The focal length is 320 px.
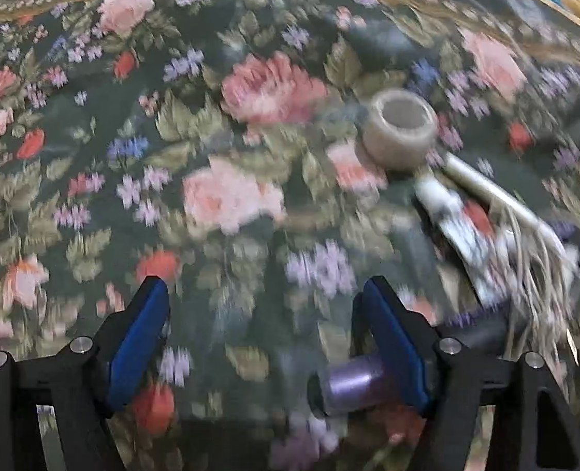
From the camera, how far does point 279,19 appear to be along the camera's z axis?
152 millimetres

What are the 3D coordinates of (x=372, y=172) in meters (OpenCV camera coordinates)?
(0.039, -0.029, 0.146)

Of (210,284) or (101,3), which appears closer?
(210,284)

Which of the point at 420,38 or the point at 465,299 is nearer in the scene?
the point at 465,299

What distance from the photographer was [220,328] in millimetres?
116

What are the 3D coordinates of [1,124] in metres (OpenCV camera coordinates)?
(-0.209, -0.073, 0.148)

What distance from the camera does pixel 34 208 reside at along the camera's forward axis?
0.131 metres

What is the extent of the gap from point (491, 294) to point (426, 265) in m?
0.034

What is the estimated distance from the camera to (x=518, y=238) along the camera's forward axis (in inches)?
4.83

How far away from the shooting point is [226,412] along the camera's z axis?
0.332ft

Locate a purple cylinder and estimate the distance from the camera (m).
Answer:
[350,386], 0.094 m

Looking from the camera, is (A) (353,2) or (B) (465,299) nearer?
(B) (465,299)

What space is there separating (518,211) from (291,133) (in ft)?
0.406

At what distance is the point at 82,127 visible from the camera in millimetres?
153

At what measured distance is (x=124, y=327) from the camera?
0.081m

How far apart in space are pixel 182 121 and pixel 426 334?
0.151 meters

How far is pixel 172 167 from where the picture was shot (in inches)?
5.78

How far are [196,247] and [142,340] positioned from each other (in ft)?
0.174
